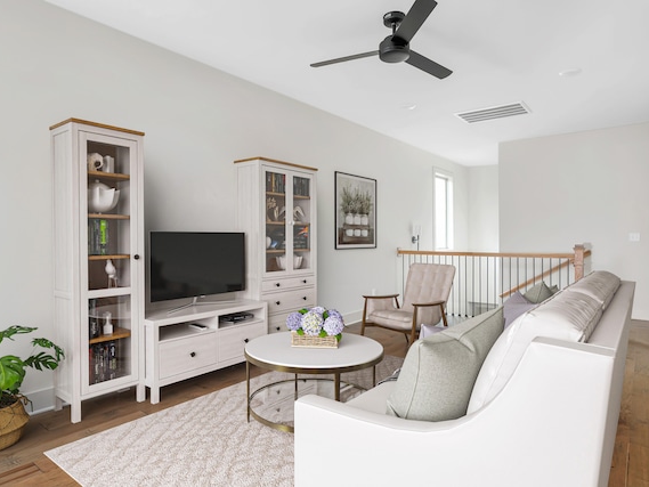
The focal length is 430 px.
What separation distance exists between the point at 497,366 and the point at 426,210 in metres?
6.26

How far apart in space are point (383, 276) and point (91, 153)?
13.8ft

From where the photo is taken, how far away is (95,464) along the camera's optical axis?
2.10 metres

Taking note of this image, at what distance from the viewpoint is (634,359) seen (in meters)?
3.85

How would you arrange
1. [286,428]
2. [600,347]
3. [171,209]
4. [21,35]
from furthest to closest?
[171,209] > [21,35] > [286,428] > [600,347]

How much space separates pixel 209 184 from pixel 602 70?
143 inches

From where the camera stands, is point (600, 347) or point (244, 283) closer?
point (600, 347)

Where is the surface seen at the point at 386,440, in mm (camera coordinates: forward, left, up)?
(1226, -176, -564)

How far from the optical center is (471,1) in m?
2.72

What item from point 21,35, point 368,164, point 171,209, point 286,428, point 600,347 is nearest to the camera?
point 600,347

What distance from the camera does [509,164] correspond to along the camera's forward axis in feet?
21.6

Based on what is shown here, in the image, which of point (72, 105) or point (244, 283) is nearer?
point (72, 105)

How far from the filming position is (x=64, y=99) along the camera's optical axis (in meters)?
2.92

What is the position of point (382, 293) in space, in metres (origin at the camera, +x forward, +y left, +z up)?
(6.05, -0.82, -0.71)

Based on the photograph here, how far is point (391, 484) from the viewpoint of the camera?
1221 mm

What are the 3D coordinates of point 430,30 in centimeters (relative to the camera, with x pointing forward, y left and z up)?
(311, -77, 155)

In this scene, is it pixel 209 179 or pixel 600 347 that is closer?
pixel 600 347

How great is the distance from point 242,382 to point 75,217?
164 centimetres

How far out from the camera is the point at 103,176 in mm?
2787

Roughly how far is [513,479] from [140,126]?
330 cm

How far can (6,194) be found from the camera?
265 cm

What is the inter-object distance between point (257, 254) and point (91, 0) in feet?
6.98

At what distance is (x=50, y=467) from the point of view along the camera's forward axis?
82.5 inches
